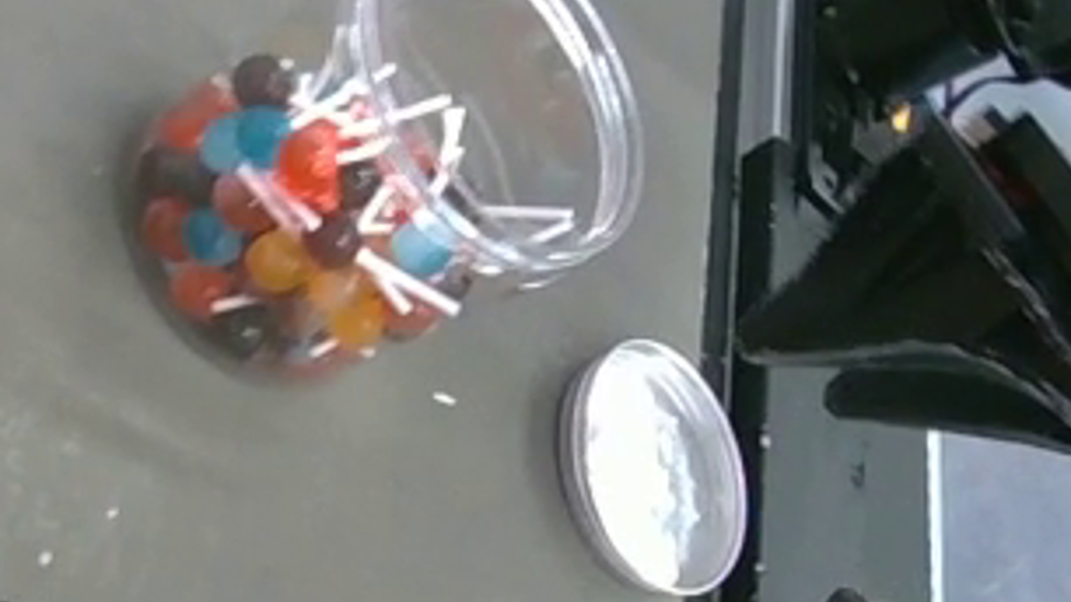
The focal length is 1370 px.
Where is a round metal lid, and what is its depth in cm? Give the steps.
Position in the image: (652, 463)
Opposite edges: (612, 351), (693, 593)
Size in pixels = √((693 - 612)² + (593 - 351)²) = 255 px
Actual size ≈ 8.7 cm
Depth = focal length · actual size / size in pixels = 1370 · 8.7 / 255 = 46.7 cm
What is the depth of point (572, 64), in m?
0.316
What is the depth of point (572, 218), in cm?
30.5
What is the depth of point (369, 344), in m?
0.343
